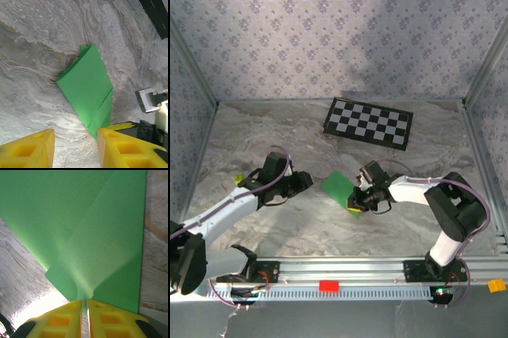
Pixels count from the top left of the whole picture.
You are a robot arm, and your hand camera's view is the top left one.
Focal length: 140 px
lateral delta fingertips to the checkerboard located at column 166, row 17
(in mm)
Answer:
My estimate is 217 mm right.
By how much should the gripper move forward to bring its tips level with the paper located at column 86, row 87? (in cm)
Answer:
Something like 13.2 cm.
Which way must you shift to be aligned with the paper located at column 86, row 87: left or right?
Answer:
Should be right.
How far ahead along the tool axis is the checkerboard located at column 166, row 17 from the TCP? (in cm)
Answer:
Around 29.4 cm to go.
